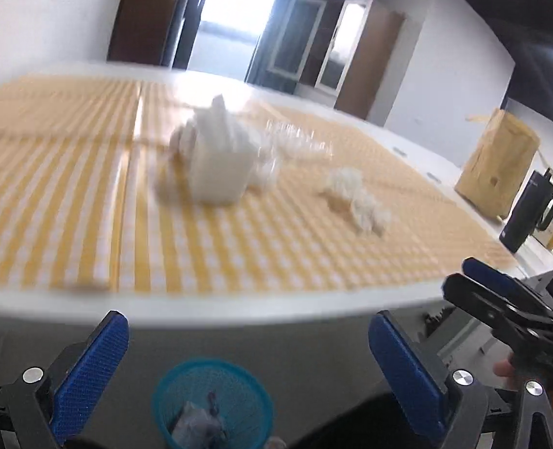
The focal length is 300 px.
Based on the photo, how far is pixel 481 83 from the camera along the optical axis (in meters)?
2.500

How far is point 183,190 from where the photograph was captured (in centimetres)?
29.0

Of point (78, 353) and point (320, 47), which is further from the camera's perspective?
point (320, 47)

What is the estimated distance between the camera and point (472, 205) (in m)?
0.834

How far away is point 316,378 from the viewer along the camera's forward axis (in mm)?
954

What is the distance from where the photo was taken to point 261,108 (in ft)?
2.585

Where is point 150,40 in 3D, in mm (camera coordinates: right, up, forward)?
(-955, 1477, 1879)

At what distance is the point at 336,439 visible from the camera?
1.249 ft

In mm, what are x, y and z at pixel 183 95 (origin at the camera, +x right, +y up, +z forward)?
(-222, 319, 658)

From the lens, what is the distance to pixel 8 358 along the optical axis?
55.6cm

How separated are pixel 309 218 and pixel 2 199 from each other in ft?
1.036

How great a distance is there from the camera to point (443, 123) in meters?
2.670

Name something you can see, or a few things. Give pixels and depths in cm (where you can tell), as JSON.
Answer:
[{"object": "blue mesh bin", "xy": [212, 412]}, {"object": "white tissue pack", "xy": [217, 160], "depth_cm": 27.2}, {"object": "brown paper bag", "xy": [496, 164], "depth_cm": 73.6}, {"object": "yellow checked cloth", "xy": [0, 184], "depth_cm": 19.2}, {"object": "black flask", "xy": [527, 214]}]

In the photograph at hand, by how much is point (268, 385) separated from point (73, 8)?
173.5 cm

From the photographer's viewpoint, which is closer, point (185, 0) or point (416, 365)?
point (416, 365)

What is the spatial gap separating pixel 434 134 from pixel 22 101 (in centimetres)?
324.5

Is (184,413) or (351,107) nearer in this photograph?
(184,413)

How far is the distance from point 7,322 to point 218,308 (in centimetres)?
14.1
